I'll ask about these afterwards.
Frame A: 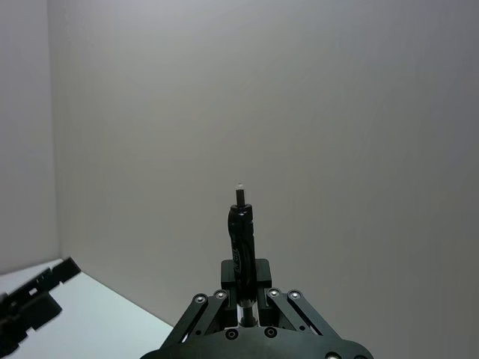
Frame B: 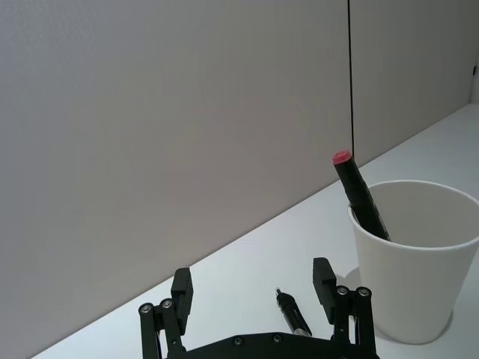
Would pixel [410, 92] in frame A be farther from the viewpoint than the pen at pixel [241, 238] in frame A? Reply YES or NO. YES
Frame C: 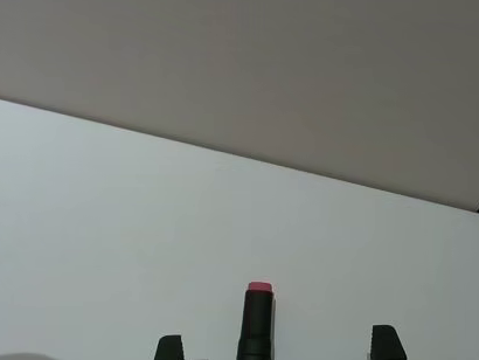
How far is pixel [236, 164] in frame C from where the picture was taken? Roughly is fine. It's about 29 cm away.
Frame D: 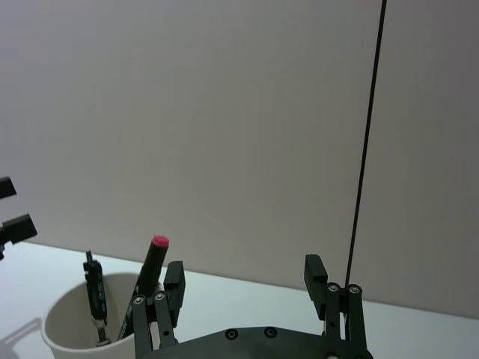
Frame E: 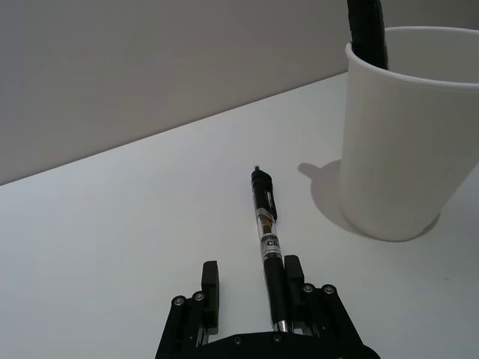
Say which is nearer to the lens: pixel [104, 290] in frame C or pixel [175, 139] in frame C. Pixel [104, 290] in frame C is the nearer one.
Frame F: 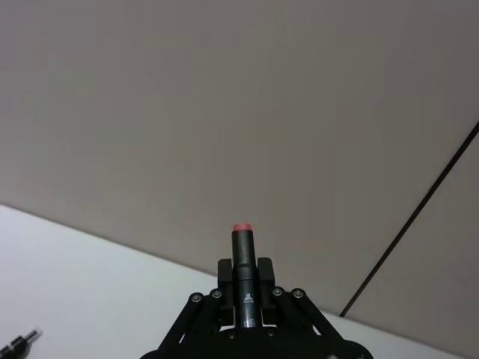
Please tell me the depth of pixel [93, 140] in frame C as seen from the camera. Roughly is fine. 31 cm from the camera.
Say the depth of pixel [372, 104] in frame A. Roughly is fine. The camera is 33 cm from pixel [372, 104] in frame A.
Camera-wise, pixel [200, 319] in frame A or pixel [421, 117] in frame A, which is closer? It's pixel [200, 319] in frame A.
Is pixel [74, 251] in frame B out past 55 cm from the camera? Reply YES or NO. NO
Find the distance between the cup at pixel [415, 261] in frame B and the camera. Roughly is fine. Roughly 19 cm.
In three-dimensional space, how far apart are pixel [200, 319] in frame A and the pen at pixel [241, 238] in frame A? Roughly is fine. It comes to 4 cm.
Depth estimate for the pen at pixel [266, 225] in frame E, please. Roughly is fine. 20 cm from the camera.
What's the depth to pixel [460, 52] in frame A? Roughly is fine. Around 28 cm.
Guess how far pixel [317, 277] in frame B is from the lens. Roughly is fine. Maybe 17 cm.
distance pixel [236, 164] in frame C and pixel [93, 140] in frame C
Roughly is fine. I'd say 10 cm.
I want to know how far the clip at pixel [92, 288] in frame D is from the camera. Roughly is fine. I'd say 25 cm.
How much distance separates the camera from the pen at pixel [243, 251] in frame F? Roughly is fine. About 15 cm from the camera.
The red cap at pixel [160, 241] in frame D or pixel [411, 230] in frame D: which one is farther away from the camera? Pixel [411, 230] in frame D is the farther one.
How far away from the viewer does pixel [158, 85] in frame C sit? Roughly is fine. About 27 cm from the camera.
